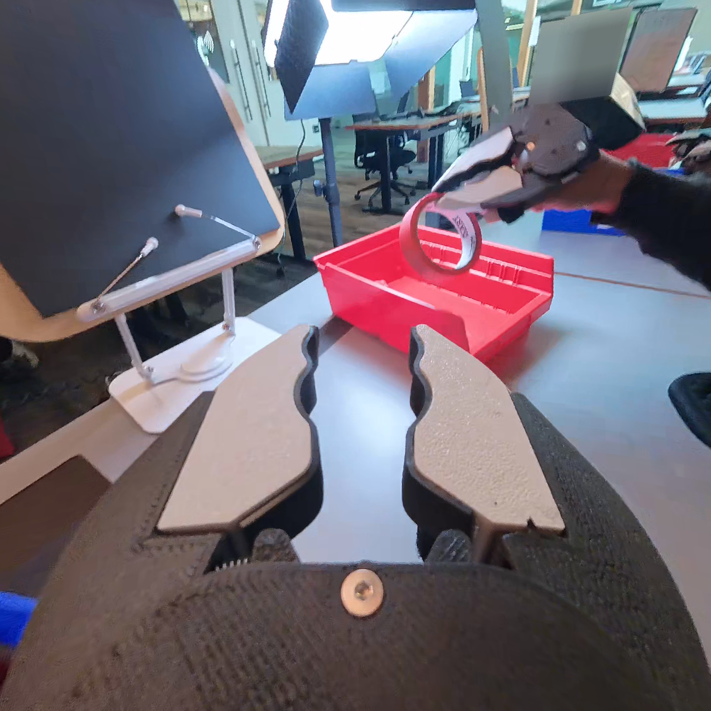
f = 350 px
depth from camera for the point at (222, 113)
About 44.0 cm
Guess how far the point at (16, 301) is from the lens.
About 31.5 cm
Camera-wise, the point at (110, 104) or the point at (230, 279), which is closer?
The point at (110, 104)
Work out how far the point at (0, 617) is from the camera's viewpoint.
About 20.4 cm
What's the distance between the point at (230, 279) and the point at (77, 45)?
About 26.2 cm
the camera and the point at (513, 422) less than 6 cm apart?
Nope
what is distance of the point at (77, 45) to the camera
About 34.5 cm
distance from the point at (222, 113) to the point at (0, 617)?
About 50.8 cm
